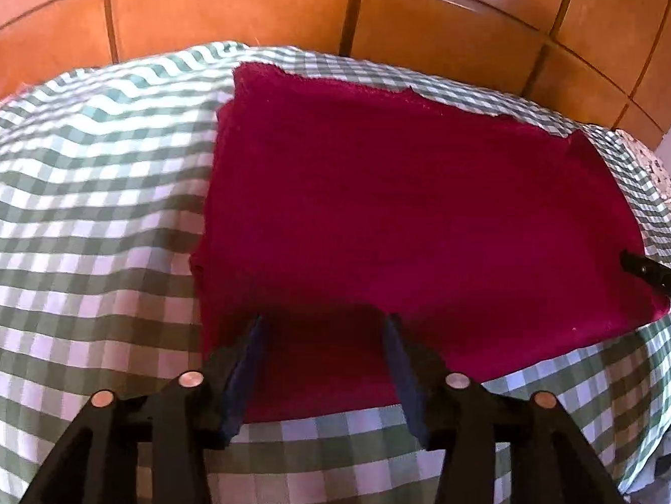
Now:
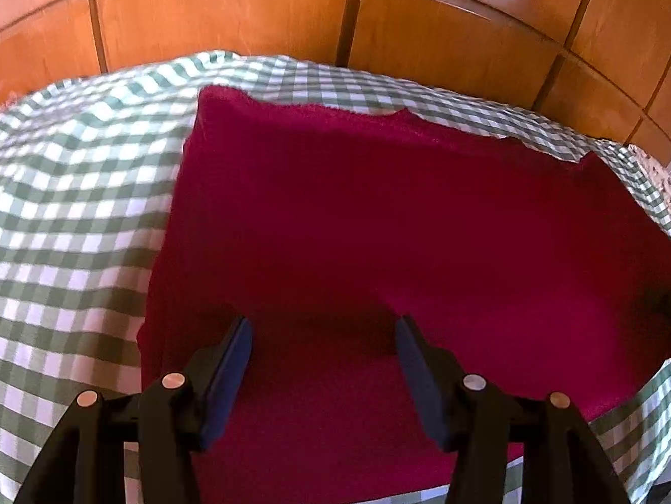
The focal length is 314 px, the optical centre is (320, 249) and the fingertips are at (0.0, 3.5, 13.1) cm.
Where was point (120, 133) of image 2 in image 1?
[150, 107]
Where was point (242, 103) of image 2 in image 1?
[275, 76]
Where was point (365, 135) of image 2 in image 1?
[382, 107]
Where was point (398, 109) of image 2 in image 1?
[402, 89]
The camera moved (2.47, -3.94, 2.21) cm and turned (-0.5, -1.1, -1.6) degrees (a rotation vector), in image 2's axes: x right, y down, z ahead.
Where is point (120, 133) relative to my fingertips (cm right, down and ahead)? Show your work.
Match in image 1: (150, 107)
Lens distortion: too large to triangulate
Estimated depth ≈ 22.8 cm
Right of the camera ≈ -18.2 cm
Down from the camera ≈ -10.5 cm
From the fingertips = (right, down, depth) - fingertips = (-18.2, -10.5, 22.8) - (0.0, 3.5, 13.1) = (-18.2, -14.0, 9.7) cm
Between the fingers? no
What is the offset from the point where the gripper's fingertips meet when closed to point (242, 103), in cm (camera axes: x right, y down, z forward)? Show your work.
Match in image 1: (275, 76)
Lens distortion: large, but it has little effect on this depth
Corrected for the turn = (275, 76) rotated by (0.5, 1.1, 1.6) degrees = (286, 72)
Parallax in x = 286 - 242 = 44 px
Pixels from centre = 286 - 320 = -34 px
Depth = (focal length * move right - pixels from centre * move ahead) / parallax = (314 * 2.47 - (-34) * 2.21) / 44 = (775.58 - (-75.14)) / 44 = 850.72 / 44 = 19.3 cm
Right of the camera ≈ -5.4 cm
Down from the camera ≈ -10.0 cm
From the fingertips = (right, down, depth) - fingertips = (-5.4, -10.0, 19.3) - (0.0, 3.5, 13.1) = (-5.4, -13.5, 6.2) cm
Between the fingers? no
